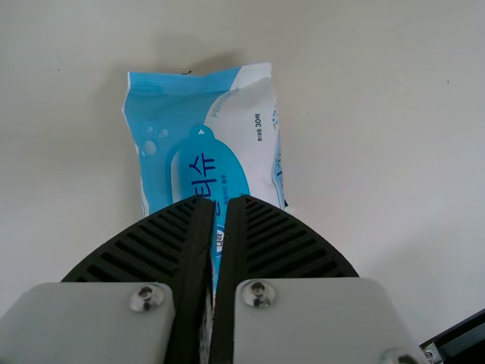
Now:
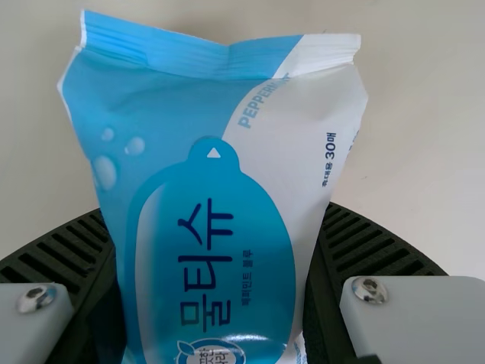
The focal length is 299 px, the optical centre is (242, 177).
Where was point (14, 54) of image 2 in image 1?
[76, 43]
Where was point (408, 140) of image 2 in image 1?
[373, 59]
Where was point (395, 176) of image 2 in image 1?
[365, 90]
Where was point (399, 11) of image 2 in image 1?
out of view
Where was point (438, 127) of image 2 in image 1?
[400, 43]
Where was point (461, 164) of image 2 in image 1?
[425, 72]
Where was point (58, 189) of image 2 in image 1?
[119, 131]
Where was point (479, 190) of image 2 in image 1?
[444, 92]
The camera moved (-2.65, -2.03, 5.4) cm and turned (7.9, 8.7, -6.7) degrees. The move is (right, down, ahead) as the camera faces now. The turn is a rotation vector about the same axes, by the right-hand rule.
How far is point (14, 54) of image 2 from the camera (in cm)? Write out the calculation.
Match in image 1: (76, 43)
Lens distortion: small
Corrected for the turn = (76, 43) rotated by (-7.9, -8.7, 6.7) degrees = (39, 58)
Parallax in x = 39 - 14 = 25 px
Pixels from centre = 39 - 242 = -203 px
Depth = (focal length · move right - pixels from centre · move ahead) / parallax = (299 · (-2.65) - (-203) · 5.4) / 25 = (-792.35 - (-1096.2)) / 25 = 303.85 / 25 = 12.2 cm
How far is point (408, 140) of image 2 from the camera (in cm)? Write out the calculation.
Match in image 1: (373, 59)
Lens distortion: small
Corrected for the turn = (373, 59) rotated by (-7.9, -8.7, 6.7) degrees = (327, 121)
Parallax in x = 327 - 408 = -81 px
Pixels from centre = 327 - 242 = 85 px
Depth = (focal length · move right - pixels from centre · move ahead) / parallax = (299 · (-2.65) - 85 · 5.4) / (-81) = (-792.35 - 459) / (-81) = -1251.35 / (-81) = 15.4 cm
